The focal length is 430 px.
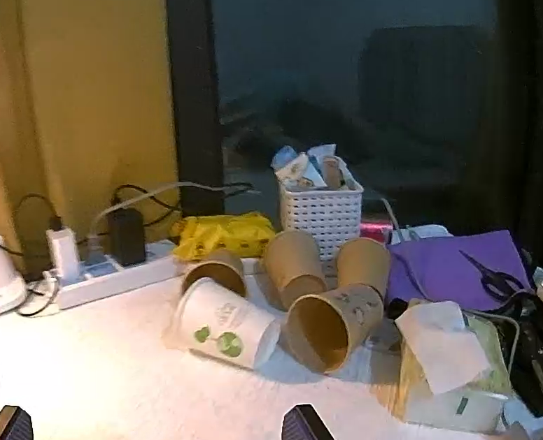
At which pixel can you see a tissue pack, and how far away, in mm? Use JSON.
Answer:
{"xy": [447, 370], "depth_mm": 300}

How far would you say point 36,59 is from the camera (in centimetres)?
43.5

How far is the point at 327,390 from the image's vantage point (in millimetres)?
356

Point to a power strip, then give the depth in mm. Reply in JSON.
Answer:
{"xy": [108, 279], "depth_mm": 497}

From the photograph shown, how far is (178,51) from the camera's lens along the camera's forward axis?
54.8 cm

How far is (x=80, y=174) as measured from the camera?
1.676 feet

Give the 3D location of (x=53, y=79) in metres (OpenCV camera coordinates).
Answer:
(-0.247, -0.179, 0.453)

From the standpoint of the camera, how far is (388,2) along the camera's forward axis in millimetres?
720

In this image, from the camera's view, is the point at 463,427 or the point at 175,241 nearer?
the point at 463,427

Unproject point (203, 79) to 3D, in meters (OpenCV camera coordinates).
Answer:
(-0.085, -0.198, 0.579)

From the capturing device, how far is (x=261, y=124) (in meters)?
0.659

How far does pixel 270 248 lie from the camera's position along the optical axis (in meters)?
0.515

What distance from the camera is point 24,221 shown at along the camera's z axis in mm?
500

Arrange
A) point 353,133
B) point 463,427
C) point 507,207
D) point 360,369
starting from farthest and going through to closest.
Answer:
point 507,207 > point 353,133 > point 360,369 > point 463,427

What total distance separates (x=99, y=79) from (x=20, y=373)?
13.78 inches

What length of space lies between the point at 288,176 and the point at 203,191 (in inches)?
5.66

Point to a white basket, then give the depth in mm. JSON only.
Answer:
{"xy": [321, 209], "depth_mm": 529}

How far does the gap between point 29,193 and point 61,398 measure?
0.295 m

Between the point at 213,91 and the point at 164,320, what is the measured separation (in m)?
0.327
